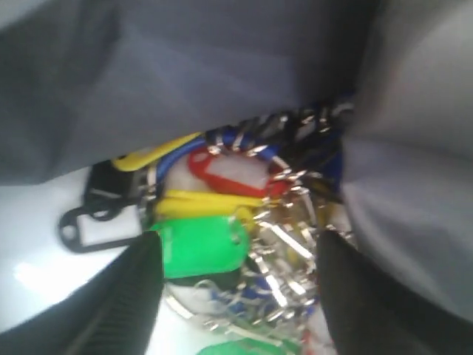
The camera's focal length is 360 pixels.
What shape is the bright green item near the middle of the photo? It is roughly a rectangle with rounded corners.
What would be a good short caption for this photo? Jumble of colourful small items between grey panels
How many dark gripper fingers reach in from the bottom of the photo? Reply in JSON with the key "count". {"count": 2}
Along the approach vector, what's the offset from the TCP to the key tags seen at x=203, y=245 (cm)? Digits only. 3.3
